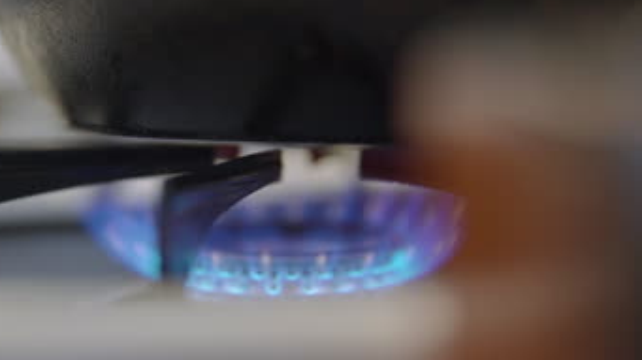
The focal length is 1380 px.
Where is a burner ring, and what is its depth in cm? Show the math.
Position in the image: (300, 242)
Edge pixels: (104, 245), (458, 234)
Apparent size = sqrt((458 - 104)^2 + (245 - 234)^2) = 354 px
Physical size: about 9.5 cm
Distance = focal length * physical size / apparent size = 1380 * 9.5 / 354 = 37.0 cm
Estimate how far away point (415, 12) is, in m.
0.298
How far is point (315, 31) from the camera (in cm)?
30.5
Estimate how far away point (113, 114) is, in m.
0.343
